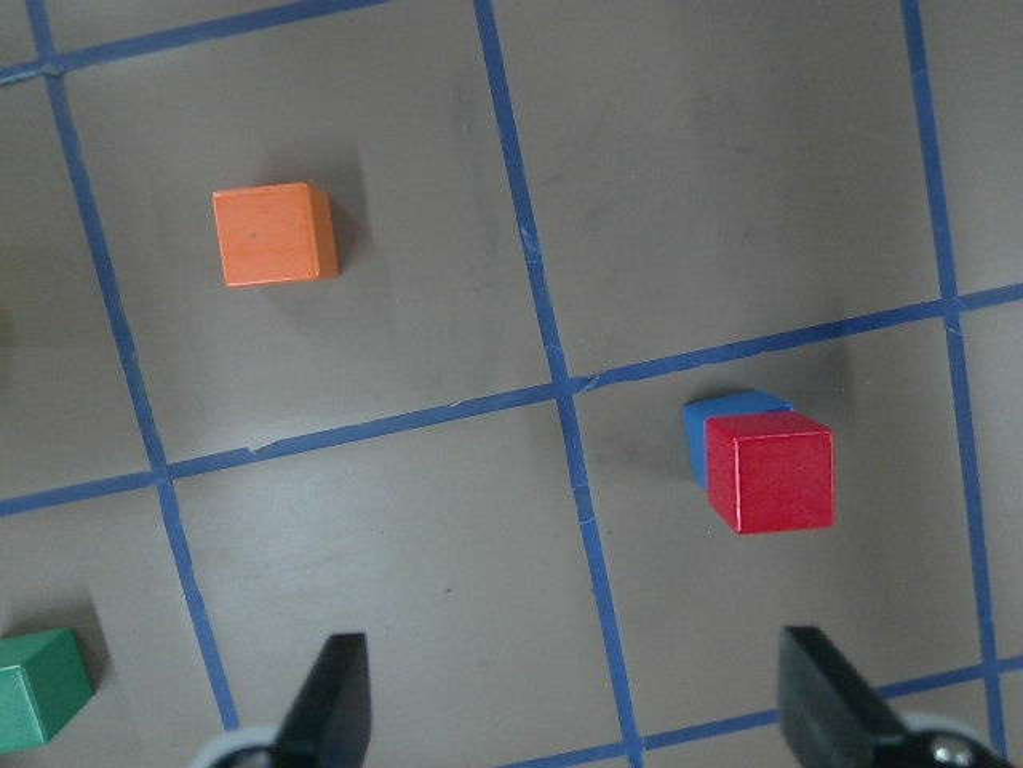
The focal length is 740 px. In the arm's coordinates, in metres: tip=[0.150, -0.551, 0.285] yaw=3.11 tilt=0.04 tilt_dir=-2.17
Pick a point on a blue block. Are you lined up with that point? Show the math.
Blue block: pixel (755, 400)
Spot straight below the gripper: (525, 445)
Gap right in the image ≈ 0.129 m
Gap up in the image ≈ 0.026 m
Image right, in the arm's axes = (cos(yaw), sin(yaw)) = (cos(3.11), sin(3.11)) = (-1.000, 0.032)
Image up, in the arm's axes = (-sin(yaw), cos(yaw)) = (-0.032, -1.000)
Move = gap right · image right + gap up · image up = 0.129 · (-1.000, 0.032) + 0.026 · (-0.032, -1.000) = (-0.130, -0.022) m
Goal = tip + move = (0.150, -0.551) + (-0.130, -0.022) = (0.020, -0.573) m
Distance to move = √((-0.130)² + (-0.022)²) = 0.132 m
Lined up (within 0.02 m)? 0.132 ≥ 0.02, so no
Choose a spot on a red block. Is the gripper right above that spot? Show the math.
Red block: pixel (769, 460)
Spot straight below the gripper: (525, 445)
Gap right in the image ≈ 0.111 m
Gap up in the image ≈ 0.007 m (measured in the arm's xy plane; from this camera angle, the point appears below the landing spot)
Image right, in the arm's axes = (cos(yaw), sin(yaw)) = (cos(3.11), sin(3.11)) = (-1.000, 0.032)
Image up, in the arm's axes = (-sin(yaw), cos(yaw)) = (-0.032, -1.000)
Move = gap right · image right + gap up · image up = 0.111 · (-1.000, 0.032) + 0.007 · (-0.032, -1.000) = (-0.111, -0.003) m
Goal = tip + move = (0.150, -0.551) + (-0.111, -0.003) = (0.039, -0.554) m
Distance to move = √((-0.111)² + (-0.003)²) = 0.111 m
Lined up (within 0.02 m)? 0.111 ≥ 0.02, so no
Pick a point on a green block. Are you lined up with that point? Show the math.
Green block: pixel (43, 684)
Spot straight below the gripper: (525, 445)
Gap right in the image ≈ -0.278 m
Gap up in the image ≈ -0.125 m
Image right, in the arm's axes = (cos(yaw), sin(yaw)) = (cos(3.11), sin(3.11)) = (-1.000, 0.032)
Image up, in the arm's axes = (-sin(yaw), cos(yaw)) = (-0.032, -1.000)
Move = gap right · image right + gap up · image up = -0.278 · (-1.000, 0.032) + (-0.125) · (-0.032, -1.000) = (0.282, 0.116) m
Goal = tip + move = (0.150, -0.551) + (0.282, 0.116) = (0.432, -0.435) m
Distance to move = √(0.282² + 0.116²) = 0.305 m
Lined up (within 0.02 m)? 0.305 ≥ 0.02, so no
